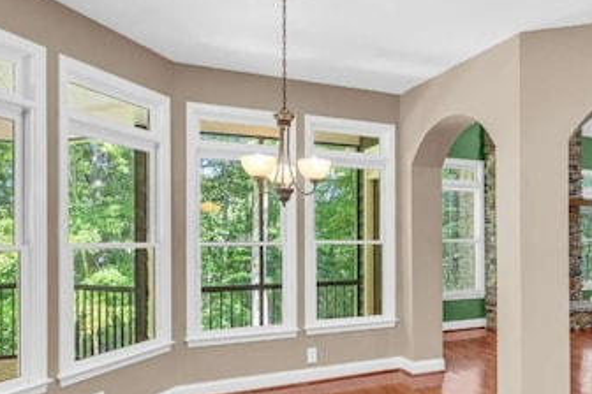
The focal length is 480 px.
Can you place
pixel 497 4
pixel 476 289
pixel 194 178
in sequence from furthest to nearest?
pixel 476 289 → pixel 194 178 → pixel 497 4

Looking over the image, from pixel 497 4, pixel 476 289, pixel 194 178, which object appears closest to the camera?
pixel 497 4

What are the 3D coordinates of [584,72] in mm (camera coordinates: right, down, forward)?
(2017, -859, 3246)

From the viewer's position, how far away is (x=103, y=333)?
3635 mm

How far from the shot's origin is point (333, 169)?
196 inches

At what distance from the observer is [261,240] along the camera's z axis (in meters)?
4.62

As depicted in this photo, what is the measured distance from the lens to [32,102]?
124 inches

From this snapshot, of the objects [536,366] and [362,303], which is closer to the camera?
[536,366]

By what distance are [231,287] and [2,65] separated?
2.43 metres

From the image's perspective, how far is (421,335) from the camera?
15.7 ft

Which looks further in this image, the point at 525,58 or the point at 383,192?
the point at 383,192

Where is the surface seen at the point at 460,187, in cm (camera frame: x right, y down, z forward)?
(259, -14, 728)

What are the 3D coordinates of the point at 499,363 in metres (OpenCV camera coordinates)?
(1.63, 1.33, 3.59)

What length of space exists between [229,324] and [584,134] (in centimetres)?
719

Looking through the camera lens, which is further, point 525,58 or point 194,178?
point 194,178

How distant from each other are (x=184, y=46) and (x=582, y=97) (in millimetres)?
3022

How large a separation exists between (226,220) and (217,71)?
134cm

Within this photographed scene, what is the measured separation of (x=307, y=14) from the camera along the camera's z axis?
134 inches

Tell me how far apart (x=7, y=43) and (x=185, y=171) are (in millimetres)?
1601

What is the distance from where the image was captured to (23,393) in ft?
9.66

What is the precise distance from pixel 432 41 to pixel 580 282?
5.78m

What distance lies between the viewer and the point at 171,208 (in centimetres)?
424

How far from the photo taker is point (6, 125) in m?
3.12
